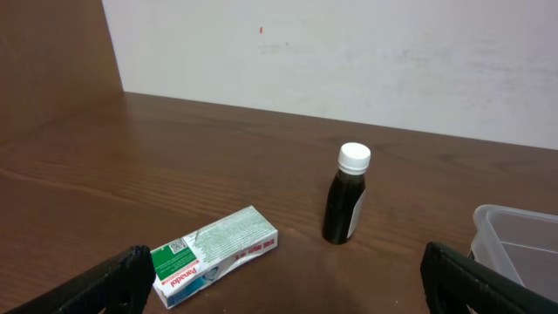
<question>Determine if the green-and-white Panadol box located at (194, 260) sits right or left of the white cap located at (355, 152) in the picture.</question>
<answer>left</answer>
<question>Looking at this image, would you say the gripper sits to the right of the bottle?</question>
<answer>no</answer>
<question>Which way, up or down in the image, would the green-and-white Panadol box located at (194, 260) have to slide to end up at the bottle?</question>
<answer>up</answer>
<question>Moving the green-and-white Panadol box located at (194, 260) horizontally to reach the container located at (514, 245): right or left?</question>
<answer>right</answer>
